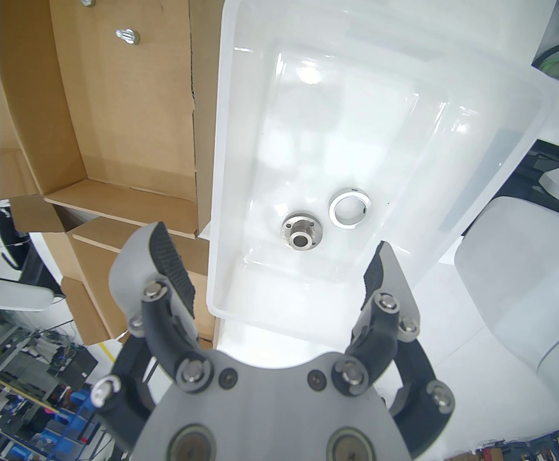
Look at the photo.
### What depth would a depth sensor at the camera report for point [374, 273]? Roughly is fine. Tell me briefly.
11 cm from the camera.

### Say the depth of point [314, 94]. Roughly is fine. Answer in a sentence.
That's 20 cm.

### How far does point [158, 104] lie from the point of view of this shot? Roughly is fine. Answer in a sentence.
Its depth is about 22 cm.

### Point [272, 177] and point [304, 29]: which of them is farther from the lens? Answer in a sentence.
I think point [272, 177].

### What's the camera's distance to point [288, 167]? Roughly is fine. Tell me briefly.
Maybe 24 cm.

